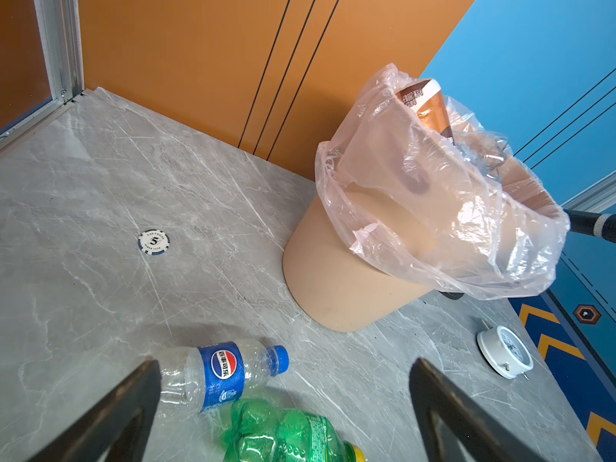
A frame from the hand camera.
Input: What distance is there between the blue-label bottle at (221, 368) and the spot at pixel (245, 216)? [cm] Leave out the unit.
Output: 26.6
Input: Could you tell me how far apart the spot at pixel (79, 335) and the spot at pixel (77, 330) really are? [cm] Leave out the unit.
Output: 0.7
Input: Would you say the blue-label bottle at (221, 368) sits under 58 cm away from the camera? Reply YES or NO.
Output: YES
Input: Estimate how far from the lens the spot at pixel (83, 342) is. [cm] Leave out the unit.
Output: 24.9
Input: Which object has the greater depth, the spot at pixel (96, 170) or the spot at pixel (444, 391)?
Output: spot at pixel (96, 170)
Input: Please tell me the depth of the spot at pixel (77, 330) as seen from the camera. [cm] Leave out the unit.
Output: 25.3
